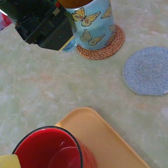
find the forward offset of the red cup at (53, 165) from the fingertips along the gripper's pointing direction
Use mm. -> 116 mm forward.
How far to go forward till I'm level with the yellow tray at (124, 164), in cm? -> I'd say 10.7 cm.
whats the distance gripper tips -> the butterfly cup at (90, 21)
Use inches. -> About 9.5 in.
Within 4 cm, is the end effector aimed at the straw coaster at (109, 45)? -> yep
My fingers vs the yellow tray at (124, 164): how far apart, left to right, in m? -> Roughly 0.034 m to the right for the yellow tray at (124, 164).
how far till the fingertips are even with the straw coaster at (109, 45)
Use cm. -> I'd say 29.1 cm.
